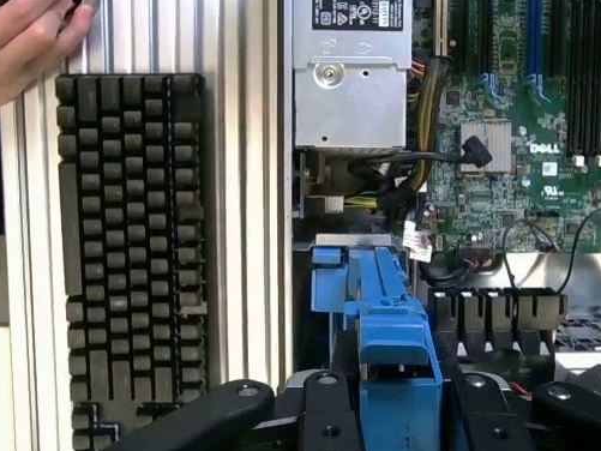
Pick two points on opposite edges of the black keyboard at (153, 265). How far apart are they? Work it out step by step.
Physical span ≈ 11.9 cm
Opposite edges: (65, 267), (204, 265)
Apparent span = √((204 − 65)² + (267 − 265)²) = 139 px
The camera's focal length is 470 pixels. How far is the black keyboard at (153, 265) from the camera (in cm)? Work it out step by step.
Distance from the camera = focal length × physical span / apparent span = 470 × 11.9 / 139 = 40.2 cm
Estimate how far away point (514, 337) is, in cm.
35.5
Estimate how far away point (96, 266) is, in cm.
40.6
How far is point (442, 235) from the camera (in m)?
0.42
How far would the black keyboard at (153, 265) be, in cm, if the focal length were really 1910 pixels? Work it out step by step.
Distance from the camera = focal length × physical span / apparent span = 1910 × 11.9 / 139 = 163.5 cm
